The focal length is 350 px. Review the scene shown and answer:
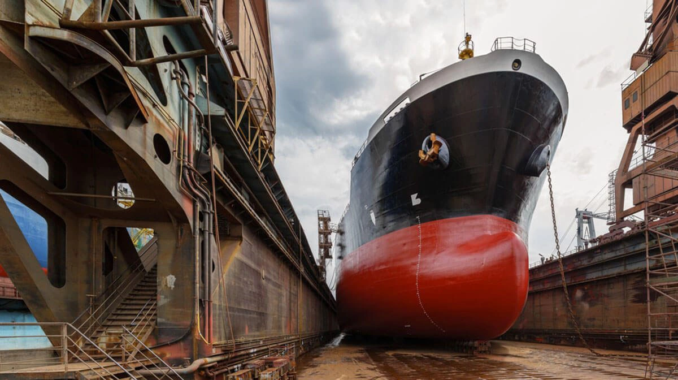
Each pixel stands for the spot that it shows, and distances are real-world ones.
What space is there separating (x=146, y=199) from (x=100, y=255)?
2272 mm

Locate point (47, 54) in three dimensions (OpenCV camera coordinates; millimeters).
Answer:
(-3141, -1459, 3805)

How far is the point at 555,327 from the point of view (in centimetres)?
1842

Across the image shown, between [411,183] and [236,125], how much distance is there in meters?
6.28

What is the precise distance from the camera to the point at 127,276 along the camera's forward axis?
313 inches

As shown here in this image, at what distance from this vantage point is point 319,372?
31.8 ft

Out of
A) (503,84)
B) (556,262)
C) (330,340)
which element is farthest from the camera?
(330,340)

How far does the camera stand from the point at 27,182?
18.8 ft

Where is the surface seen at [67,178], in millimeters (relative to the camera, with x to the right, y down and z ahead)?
(-5143, -209, 6684)

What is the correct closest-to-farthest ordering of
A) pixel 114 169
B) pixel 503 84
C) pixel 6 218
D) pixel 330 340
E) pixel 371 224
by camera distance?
pixel 6 218 → pixel 114 169 → pixel 503 84 → pixel 371 224 → pixel 330 340

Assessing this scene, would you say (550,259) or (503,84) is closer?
(503,84)

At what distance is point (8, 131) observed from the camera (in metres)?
12.3

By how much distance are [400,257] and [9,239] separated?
9.84m

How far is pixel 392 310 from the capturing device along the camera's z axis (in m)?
12.4

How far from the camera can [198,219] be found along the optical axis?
6375 millimetres

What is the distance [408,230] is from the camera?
12.0 m

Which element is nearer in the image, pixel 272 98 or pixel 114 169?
pixel 114 169

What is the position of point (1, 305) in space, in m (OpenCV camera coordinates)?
(-11.62, 3.96, 12.16)

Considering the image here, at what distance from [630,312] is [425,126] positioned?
36.9 ft

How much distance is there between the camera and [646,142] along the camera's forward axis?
9.91 m

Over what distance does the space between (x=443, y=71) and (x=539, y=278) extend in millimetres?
15768

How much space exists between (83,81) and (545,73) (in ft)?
38.4

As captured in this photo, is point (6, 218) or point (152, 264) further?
point (152, 264)
